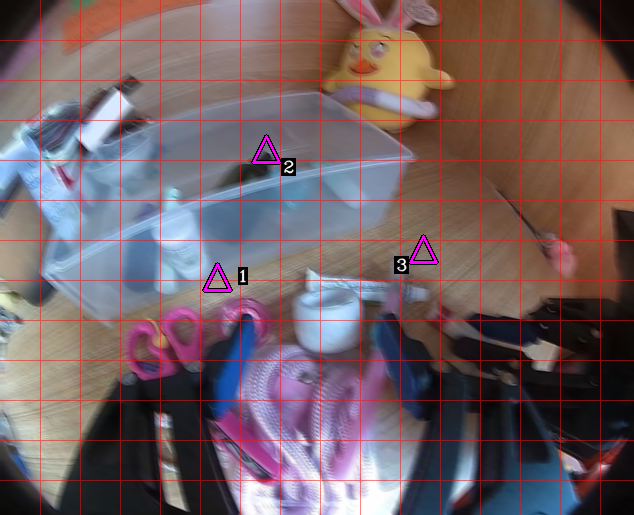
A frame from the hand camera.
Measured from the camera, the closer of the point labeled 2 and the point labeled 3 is the point labeled 3.
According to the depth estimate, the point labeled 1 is 16.4 cm from the camera.
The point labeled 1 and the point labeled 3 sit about 17.0 cm from each other.
